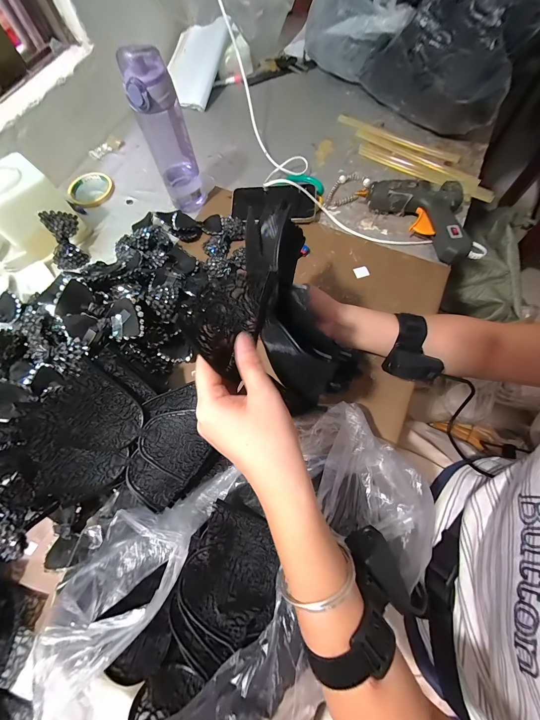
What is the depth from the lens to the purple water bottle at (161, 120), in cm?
46.3
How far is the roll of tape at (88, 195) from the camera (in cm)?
58.3
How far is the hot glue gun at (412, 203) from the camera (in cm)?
49.1
